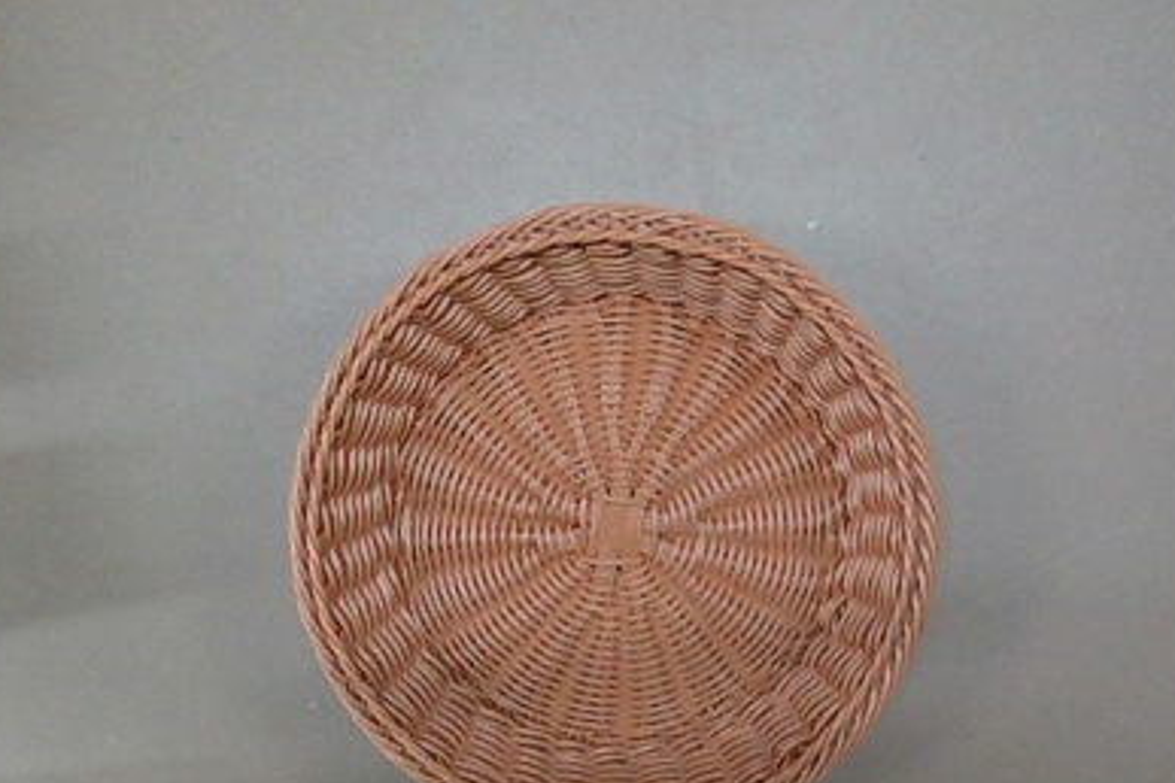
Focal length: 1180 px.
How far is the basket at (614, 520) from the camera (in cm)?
53.0
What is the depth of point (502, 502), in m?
0.572
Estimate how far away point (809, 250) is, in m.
0.569
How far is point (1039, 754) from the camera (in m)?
0.611
